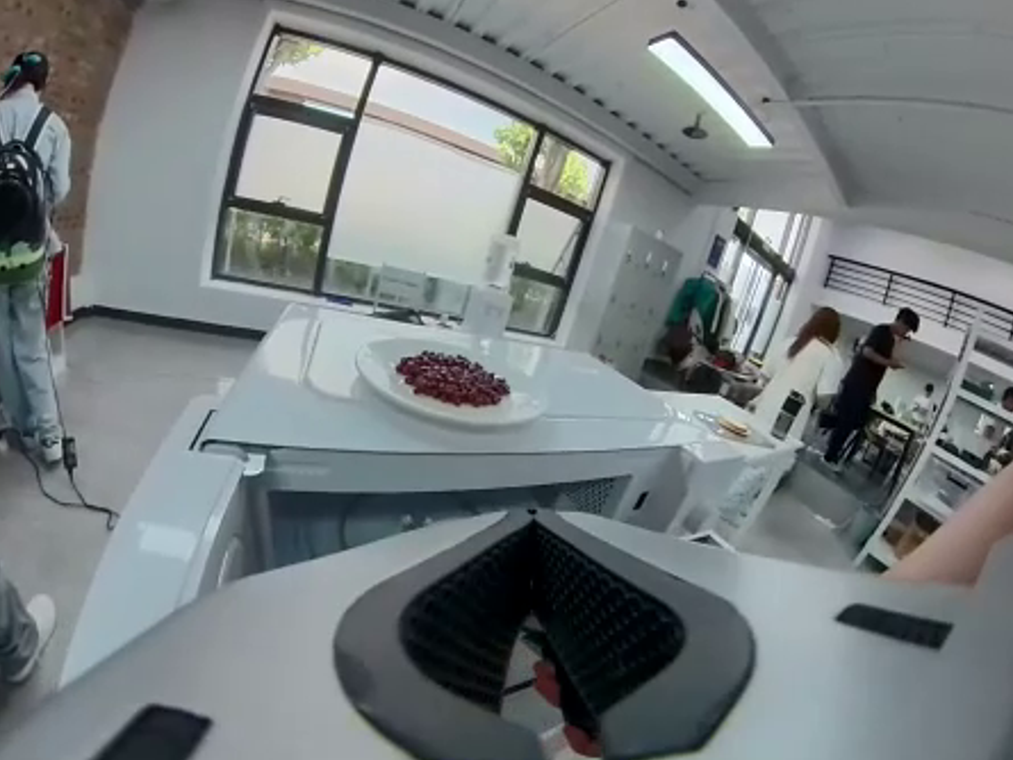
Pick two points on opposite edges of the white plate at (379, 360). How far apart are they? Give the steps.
Physical size ~ 14.9 cm
Opposite edges: (355, 362), (544, 404)
Apparent size = sqrt((544 - 355)**2 + (404 - 362)**2) = 194 px
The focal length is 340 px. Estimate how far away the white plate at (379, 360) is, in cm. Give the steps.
Distance = focal length * physical size / apparent size = 340 * 14.9 / 194 = 26.1 cm
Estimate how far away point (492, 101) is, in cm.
290.3
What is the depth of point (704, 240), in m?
4.423
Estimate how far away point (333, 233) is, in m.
2.746
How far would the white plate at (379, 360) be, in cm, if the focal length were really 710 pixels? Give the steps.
Distance = focal length * physical size / apparent size = 710 * 14.9 / 194 = 54.5 cm
